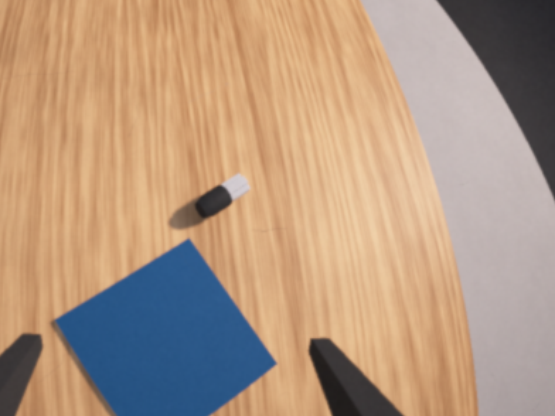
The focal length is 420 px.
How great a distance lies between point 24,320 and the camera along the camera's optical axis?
182mm

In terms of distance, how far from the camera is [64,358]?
0.183 m

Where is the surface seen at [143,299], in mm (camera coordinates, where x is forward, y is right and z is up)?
(210, -70, -49)

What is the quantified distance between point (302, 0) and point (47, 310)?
1.117ft

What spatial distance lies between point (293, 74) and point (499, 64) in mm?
1962

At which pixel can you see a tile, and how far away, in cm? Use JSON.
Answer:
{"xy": [166, 347], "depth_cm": 20.5}

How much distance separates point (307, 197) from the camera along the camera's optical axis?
10.90 inches

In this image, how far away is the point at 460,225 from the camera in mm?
329

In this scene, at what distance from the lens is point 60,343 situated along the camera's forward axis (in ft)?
0.607

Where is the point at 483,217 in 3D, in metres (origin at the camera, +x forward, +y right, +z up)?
(0.345, 0.186, -0.007)

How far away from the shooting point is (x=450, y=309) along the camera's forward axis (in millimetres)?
291

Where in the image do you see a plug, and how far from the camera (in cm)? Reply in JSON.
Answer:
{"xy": [221, 197], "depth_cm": 23.7}

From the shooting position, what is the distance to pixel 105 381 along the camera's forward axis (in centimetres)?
18.6

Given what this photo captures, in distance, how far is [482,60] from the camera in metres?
1.752
